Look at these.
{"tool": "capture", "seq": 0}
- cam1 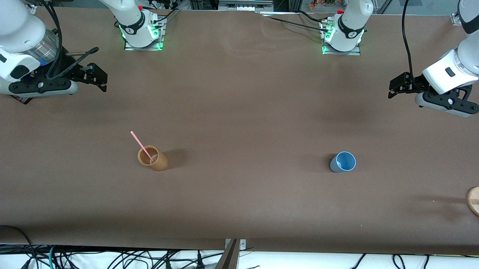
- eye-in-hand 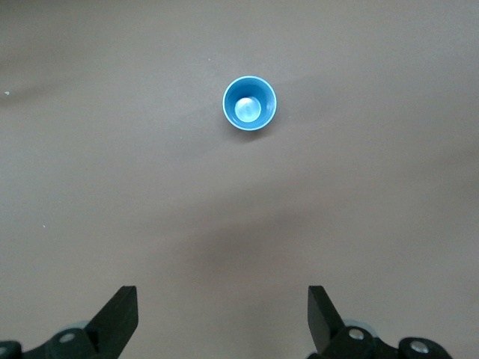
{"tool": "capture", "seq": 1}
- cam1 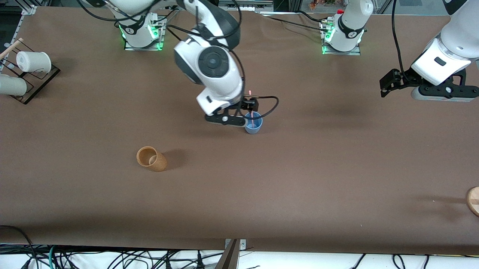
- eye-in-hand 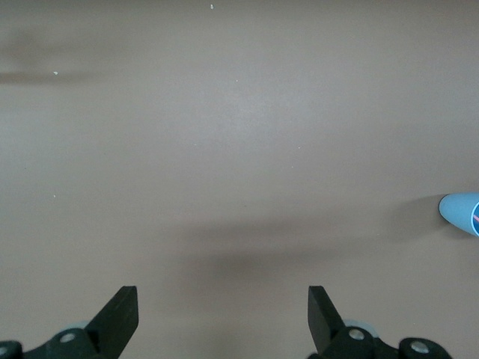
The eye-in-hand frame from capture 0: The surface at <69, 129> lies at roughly 51.6 cm from the camera.
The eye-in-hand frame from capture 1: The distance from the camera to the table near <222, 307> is 60.0 cm.
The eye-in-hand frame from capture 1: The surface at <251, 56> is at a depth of 54.4 cm.
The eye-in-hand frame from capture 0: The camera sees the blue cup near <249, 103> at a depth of 52.0 cm.
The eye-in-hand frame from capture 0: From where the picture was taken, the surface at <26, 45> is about 49.0 cm away.
